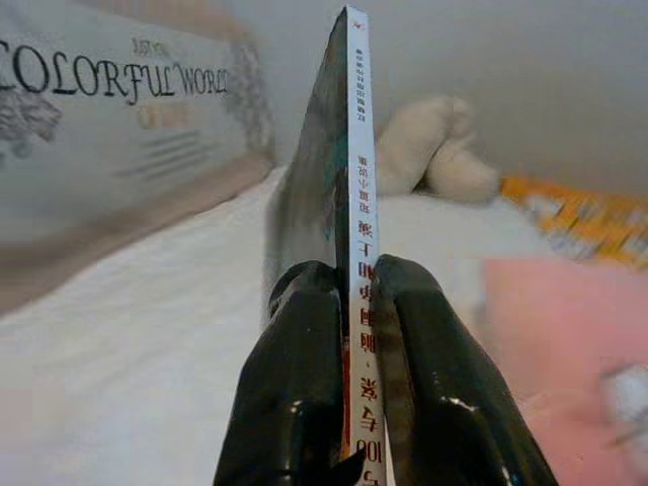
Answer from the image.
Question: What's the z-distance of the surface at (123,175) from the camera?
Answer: about 701 millimeters

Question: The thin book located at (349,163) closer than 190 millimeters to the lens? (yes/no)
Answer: yes

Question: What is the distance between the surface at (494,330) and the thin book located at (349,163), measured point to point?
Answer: about 338 millimeters

